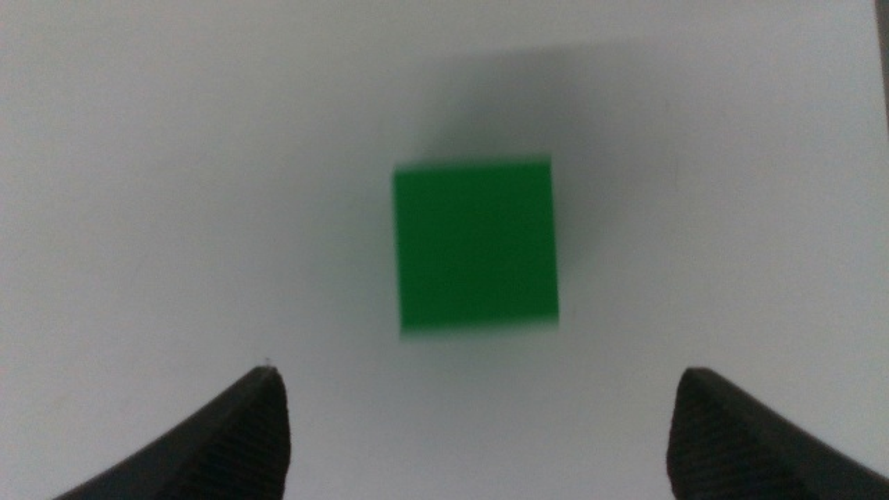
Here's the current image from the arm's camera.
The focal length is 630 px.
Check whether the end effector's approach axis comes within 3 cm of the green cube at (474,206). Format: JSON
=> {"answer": true}
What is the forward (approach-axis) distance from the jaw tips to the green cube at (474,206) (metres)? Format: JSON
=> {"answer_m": 0.077}
